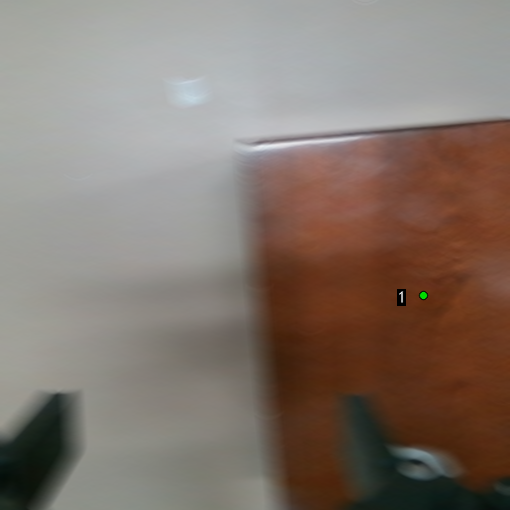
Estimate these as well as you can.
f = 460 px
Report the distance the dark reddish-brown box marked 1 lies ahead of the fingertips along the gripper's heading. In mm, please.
194 millimetres
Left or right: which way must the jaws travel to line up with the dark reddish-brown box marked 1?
right
